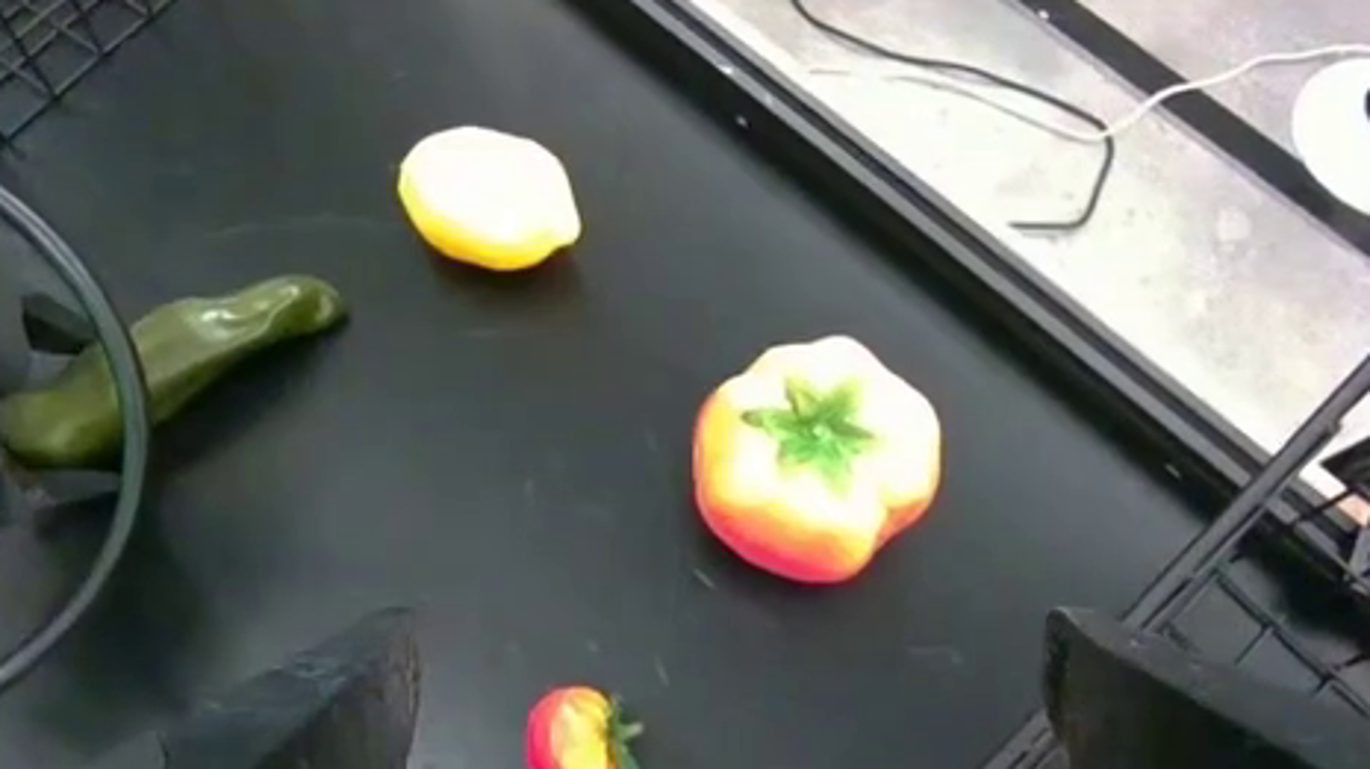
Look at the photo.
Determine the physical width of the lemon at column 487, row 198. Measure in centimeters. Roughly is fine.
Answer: approximately 6 centimeters
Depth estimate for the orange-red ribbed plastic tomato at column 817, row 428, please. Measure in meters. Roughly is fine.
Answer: approximately 0.30 meters
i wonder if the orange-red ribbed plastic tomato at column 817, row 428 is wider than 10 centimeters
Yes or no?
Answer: no
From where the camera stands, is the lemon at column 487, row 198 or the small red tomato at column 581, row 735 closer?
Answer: the small red tomato
